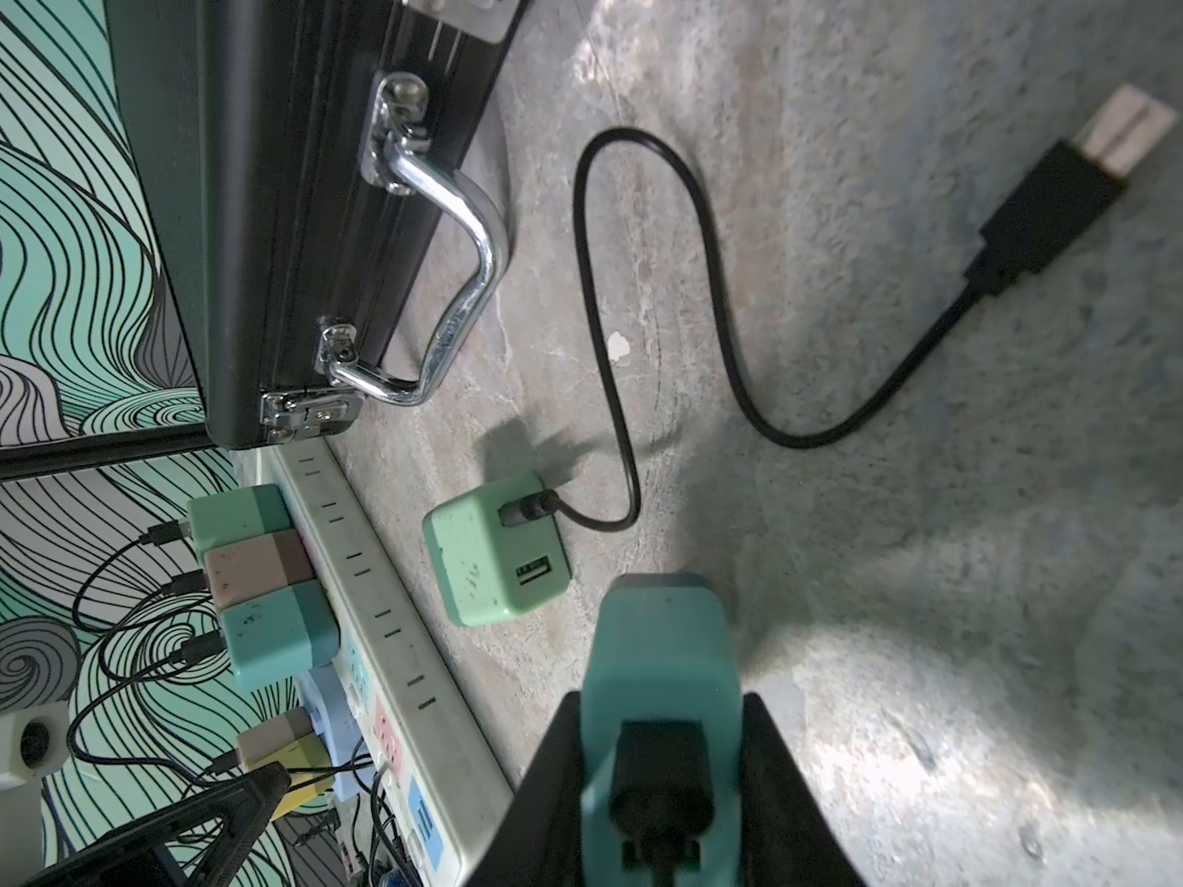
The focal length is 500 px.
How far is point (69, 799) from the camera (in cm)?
54.8
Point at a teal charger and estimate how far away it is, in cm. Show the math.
Position in the image: (280, 630)
Endpoints: (266, 595), (294, 674)
Size in pixels = sqrt((294 - 266)**2 + (674 - 595)**2) = 84 px
Physical size ~ 4.5 cm
Depth = focal length * physical size / size in pixels = 500 * 4.5 / 84 = 26.8 cm
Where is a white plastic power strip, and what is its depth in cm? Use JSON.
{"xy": [447, 789], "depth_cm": 22.1}
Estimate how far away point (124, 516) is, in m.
0.646
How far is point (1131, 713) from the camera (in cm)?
7.6
